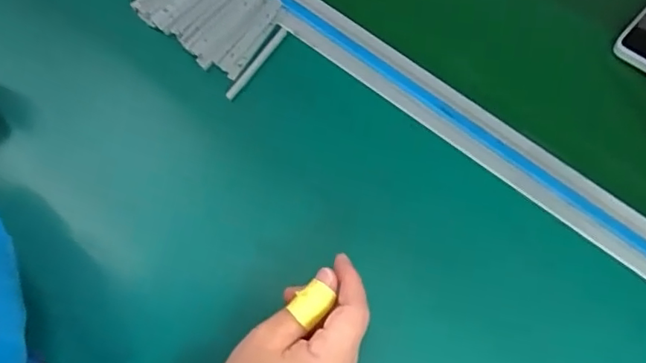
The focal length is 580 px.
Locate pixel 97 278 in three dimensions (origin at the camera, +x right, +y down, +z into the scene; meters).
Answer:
(-0.161, 0.069, 0.413)

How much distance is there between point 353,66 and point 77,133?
21.8cm

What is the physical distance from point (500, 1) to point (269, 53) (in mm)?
202

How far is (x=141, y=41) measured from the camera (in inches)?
17.89

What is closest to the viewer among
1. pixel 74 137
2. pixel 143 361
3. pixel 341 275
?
pixel 341 275

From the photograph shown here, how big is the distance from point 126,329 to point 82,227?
0.272 ft

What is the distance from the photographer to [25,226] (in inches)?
16.40

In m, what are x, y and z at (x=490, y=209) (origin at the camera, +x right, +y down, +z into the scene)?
(0.124, 0.021, 0.429)

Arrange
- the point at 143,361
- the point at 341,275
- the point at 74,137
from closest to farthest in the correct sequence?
1. the point at 341,275
2. the point at 143,361
3. the point at 74,137

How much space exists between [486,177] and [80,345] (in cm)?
31.4

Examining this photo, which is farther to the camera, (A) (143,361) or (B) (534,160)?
(B) (534,160)

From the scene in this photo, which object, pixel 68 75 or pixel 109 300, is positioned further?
pixel 68 75

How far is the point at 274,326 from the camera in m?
0.338

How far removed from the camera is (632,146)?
45.4 cm

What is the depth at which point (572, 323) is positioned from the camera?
1.367ft

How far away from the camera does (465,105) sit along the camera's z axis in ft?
1.485

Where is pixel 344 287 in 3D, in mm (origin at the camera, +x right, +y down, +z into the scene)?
(13, 64, 349)

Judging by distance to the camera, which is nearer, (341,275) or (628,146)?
(341,275)

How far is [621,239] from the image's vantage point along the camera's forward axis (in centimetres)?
42.6

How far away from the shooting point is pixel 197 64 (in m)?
0.448

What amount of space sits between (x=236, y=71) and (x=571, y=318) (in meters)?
0.309

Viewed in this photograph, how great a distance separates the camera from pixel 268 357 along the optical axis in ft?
1.081

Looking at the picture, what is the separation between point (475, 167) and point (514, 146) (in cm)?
3.6
